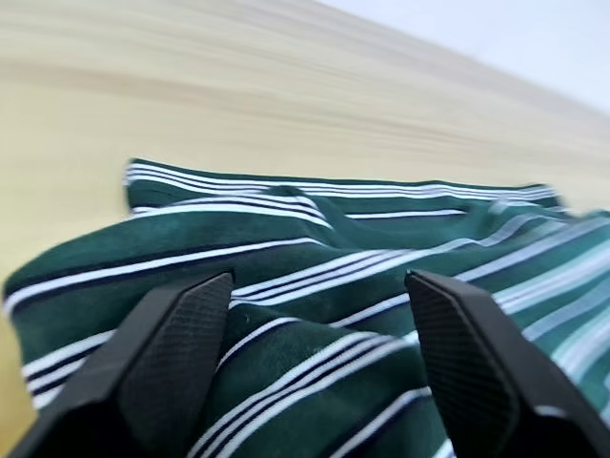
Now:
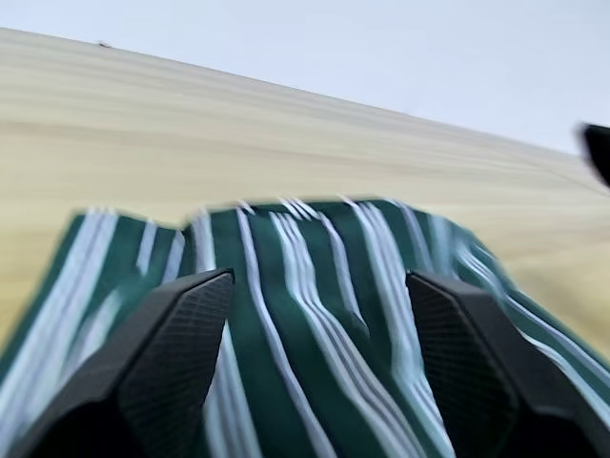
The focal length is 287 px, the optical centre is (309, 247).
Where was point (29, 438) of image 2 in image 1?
on the gripper
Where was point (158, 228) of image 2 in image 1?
moved
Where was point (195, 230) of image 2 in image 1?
moved
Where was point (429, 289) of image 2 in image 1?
on the gripper
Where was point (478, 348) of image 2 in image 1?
on the gripper
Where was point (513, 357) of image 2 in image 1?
on the gripper
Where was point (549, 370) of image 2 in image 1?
on the gripper
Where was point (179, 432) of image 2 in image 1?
on the gripper
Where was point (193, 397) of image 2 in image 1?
on the gripper
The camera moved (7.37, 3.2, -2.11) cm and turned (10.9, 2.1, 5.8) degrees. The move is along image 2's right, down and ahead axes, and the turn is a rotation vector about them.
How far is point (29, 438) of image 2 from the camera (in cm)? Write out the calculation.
In image 1: it moves with the camera, so can't triangulate
Depth ≈ 4.3 cm
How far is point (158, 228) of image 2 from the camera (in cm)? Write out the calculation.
In image 1: it moved, so can't triangulate
Depth ≈ 16.4 cm
